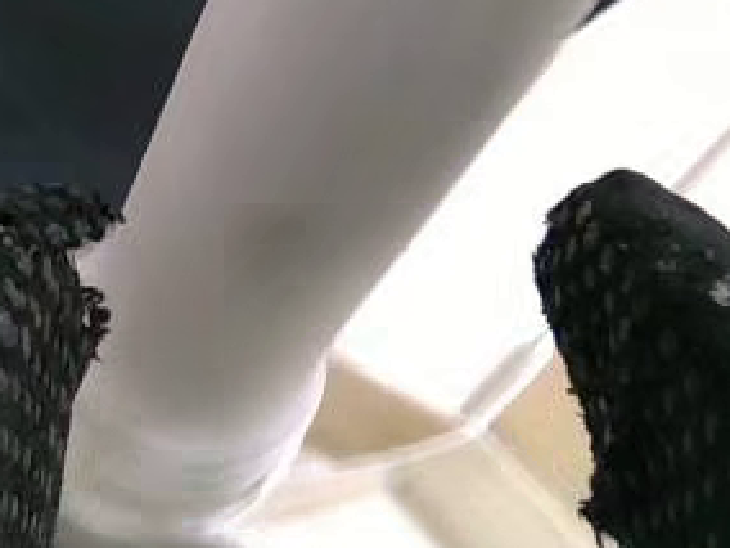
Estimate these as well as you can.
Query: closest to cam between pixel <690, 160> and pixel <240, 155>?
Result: pixel <240, 155>
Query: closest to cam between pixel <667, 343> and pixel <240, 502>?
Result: pixel <667, 343>
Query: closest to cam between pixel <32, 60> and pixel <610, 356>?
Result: pixel <610, 356>
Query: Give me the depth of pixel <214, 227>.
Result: 12.6 centimetres
